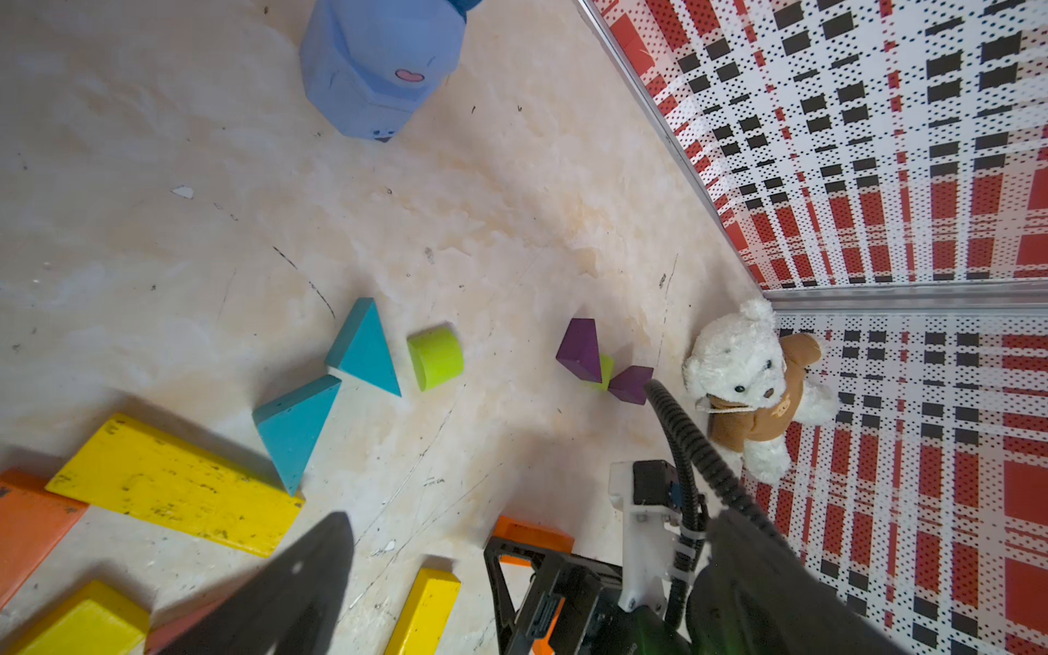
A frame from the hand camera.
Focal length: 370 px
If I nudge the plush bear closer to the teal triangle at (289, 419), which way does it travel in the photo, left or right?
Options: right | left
left
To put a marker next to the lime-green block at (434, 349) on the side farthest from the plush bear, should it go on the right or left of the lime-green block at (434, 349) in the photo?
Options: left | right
left
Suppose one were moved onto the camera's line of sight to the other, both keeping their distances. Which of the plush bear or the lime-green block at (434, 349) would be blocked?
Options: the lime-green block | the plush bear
the plush bear
